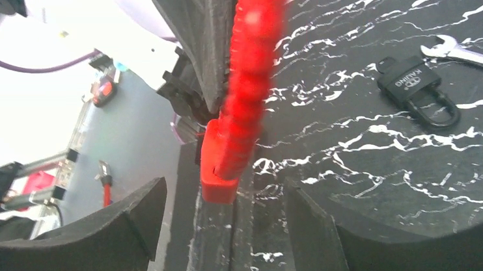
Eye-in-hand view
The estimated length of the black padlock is 12cm.
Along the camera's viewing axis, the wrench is 36cm out.
